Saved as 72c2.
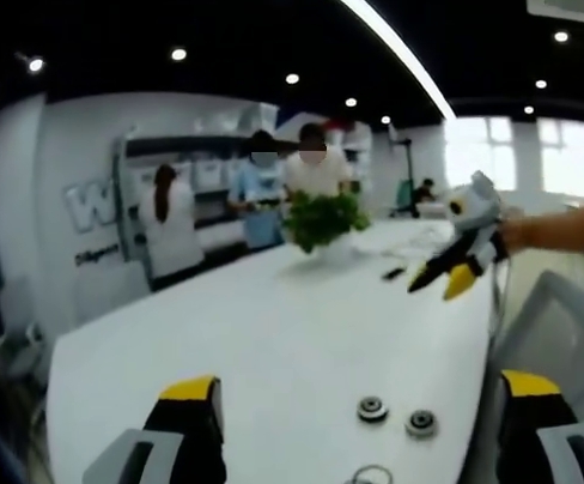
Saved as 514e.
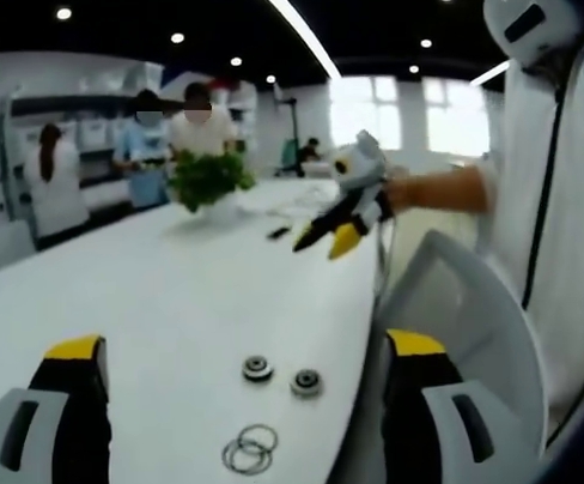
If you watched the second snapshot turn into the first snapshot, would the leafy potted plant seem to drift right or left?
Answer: right
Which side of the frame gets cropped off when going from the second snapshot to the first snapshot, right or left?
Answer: right
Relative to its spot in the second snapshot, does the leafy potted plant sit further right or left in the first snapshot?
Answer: right
